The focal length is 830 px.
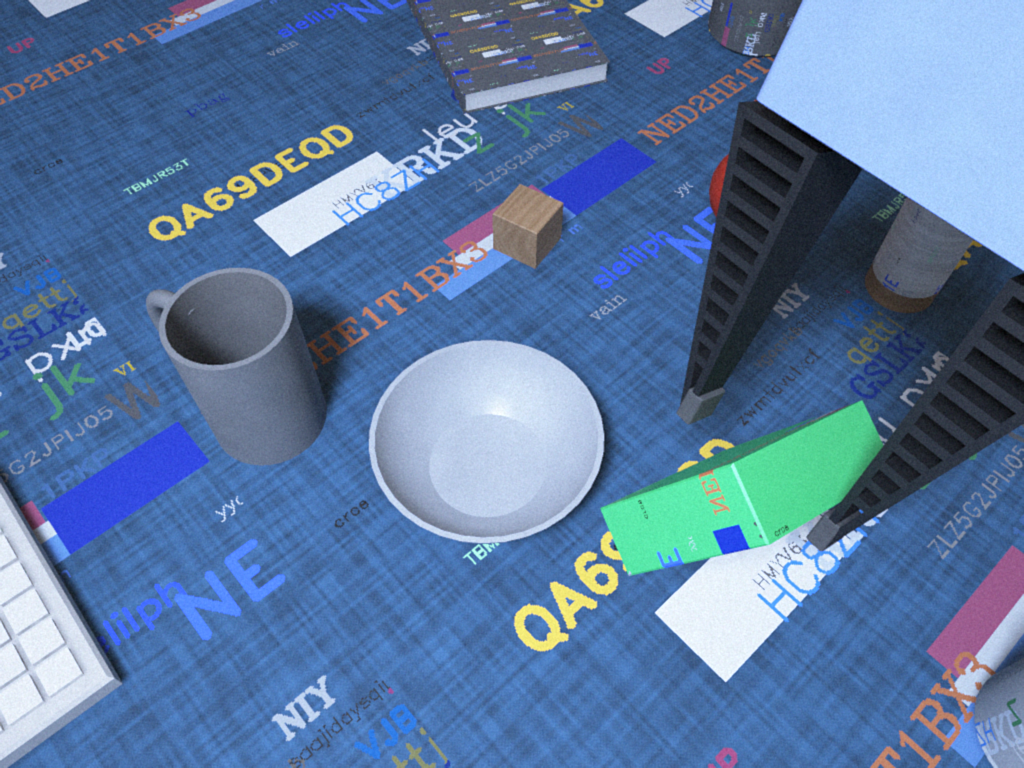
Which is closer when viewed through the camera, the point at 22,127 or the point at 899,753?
the point at 899,753

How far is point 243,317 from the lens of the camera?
45.5 centimetres

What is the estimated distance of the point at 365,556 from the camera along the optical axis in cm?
43.7

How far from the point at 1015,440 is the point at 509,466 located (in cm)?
29.4

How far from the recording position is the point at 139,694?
39.7 centimetres

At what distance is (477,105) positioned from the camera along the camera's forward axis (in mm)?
643

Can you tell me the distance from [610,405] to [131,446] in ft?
0.913

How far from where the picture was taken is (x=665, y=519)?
308mm

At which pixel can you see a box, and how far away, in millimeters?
(744,493), 277 millimeters

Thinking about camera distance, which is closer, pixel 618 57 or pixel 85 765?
pixel 85 765

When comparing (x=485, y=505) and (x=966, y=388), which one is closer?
(x=966, y=388)

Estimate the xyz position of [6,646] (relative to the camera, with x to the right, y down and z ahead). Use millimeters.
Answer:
(-242, 126, 396)

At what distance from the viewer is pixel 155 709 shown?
0.393 metres

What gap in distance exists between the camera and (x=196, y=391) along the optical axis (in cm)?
41.3

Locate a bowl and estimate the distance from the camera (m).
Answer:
(486, 441), 0.472 m

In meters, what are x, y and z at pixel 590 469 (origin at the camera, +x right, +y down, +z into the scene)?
(0.041, 0.044, 0.429)

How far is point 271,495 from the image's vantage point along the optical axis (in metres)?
0.457

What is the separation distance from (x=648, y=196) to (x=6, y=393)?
17.13 inches

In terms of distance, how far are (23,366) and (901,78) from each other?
49.8cm
